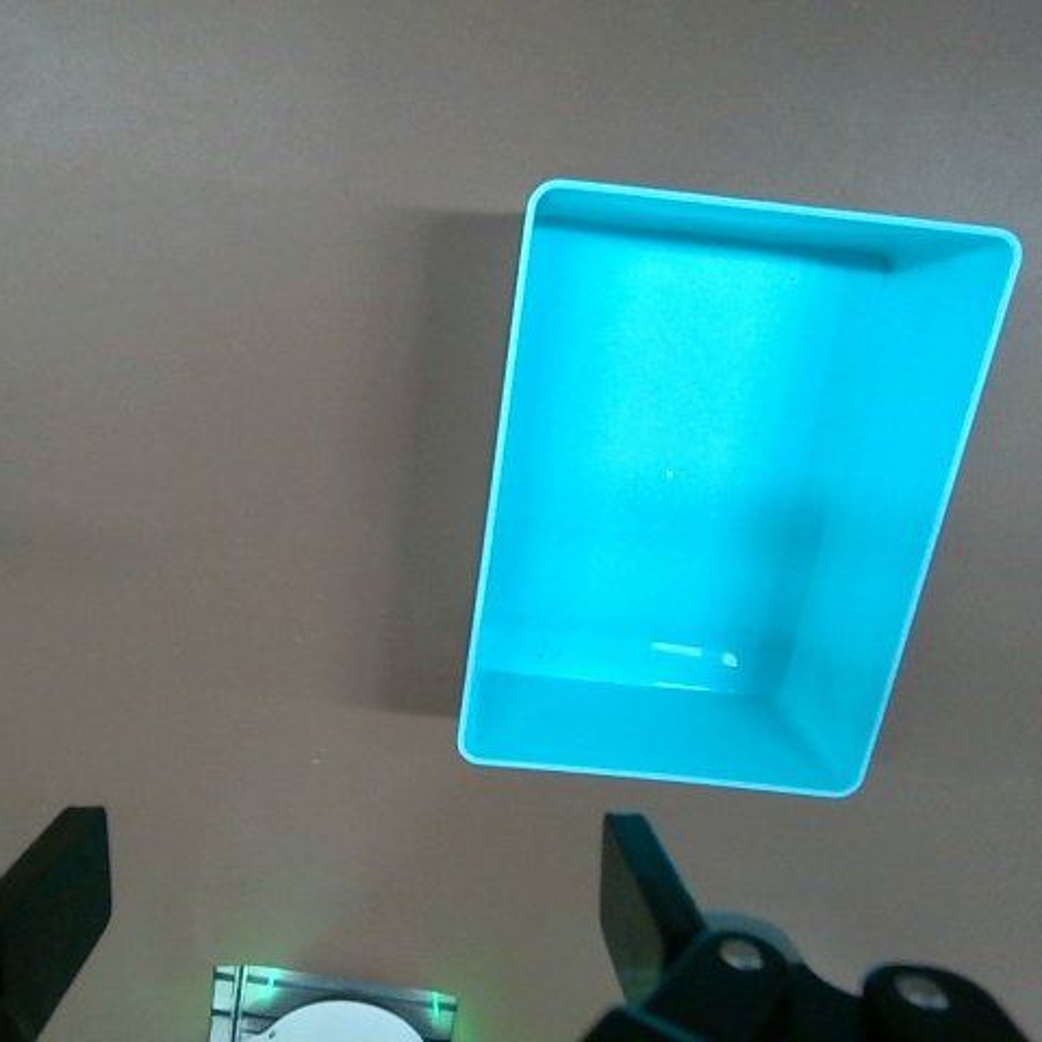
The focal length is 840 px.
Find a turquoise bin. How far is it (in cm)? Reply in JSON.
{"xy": [745, 380], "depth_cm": 52.2}
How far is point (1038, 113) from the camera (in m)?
0.475
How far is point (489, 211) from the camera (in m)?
0.497
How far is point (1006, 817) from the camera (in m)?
0.614
